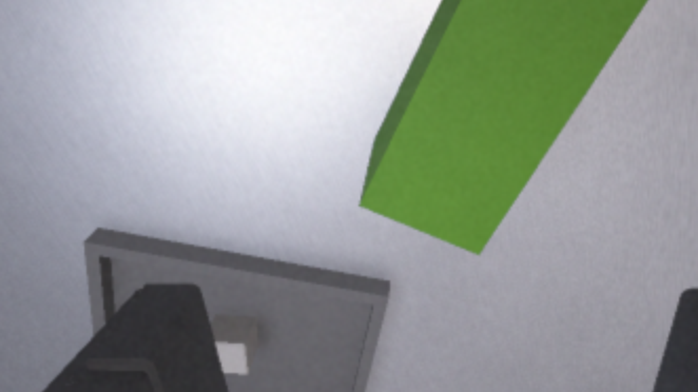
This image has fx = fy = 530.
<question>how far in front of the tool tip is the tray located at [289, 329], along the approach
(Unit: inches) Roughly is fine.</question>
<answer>7 inches ahead.</answer>
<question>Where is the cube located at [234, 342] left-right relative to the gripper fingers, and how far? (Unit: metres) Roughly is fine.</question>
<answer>For the cube located at [234, 342]: 0.11 metres left.</answer>
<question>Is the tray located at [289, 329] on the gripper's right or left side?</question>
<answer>Left, that's it.</answer>
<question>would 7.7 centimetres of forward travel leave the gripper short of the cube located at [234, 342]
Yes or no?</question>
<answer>yes</answer>
